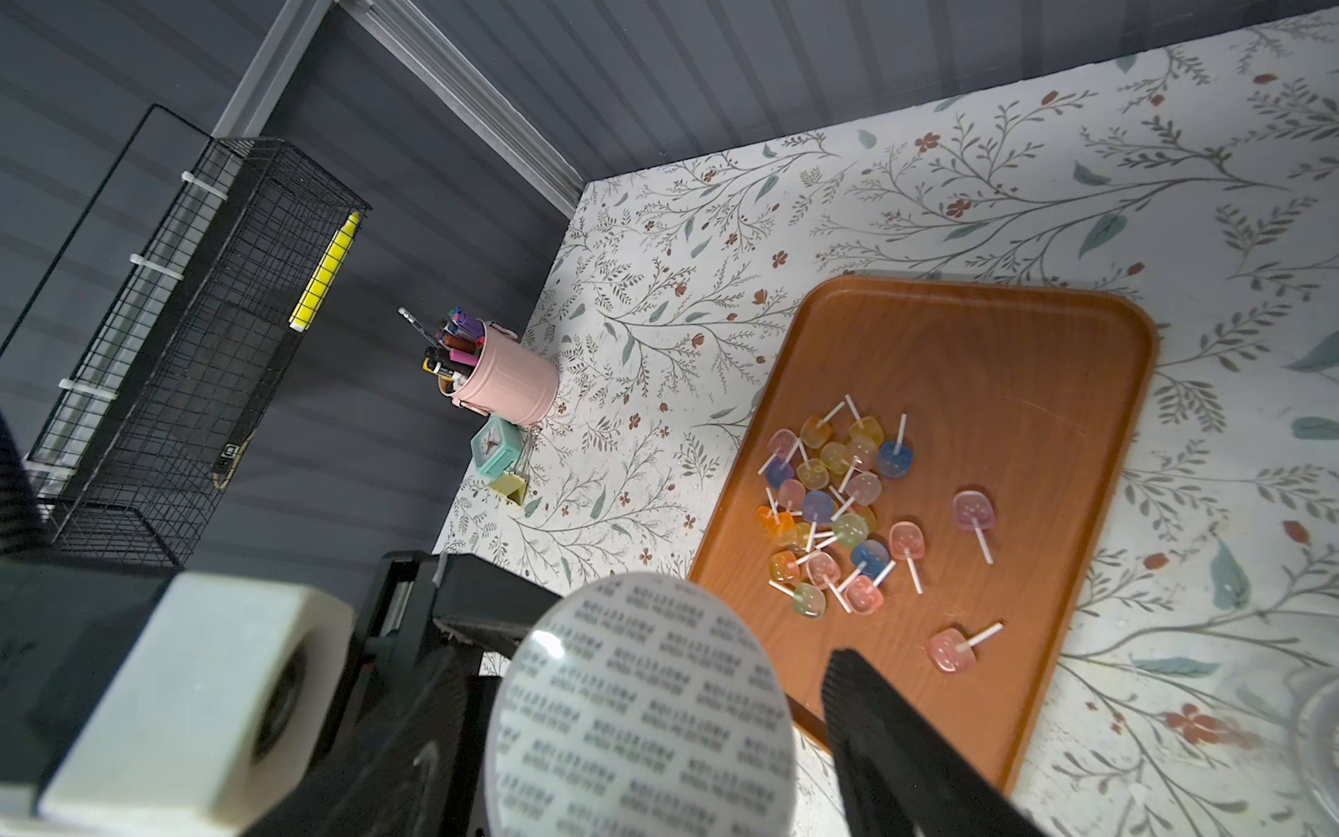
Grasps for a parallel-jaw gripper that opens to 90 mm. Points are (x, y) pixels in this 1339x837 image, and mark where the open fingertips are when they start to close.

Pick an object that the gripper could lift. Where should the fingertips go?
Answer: [[746, 395], [794, 413]]

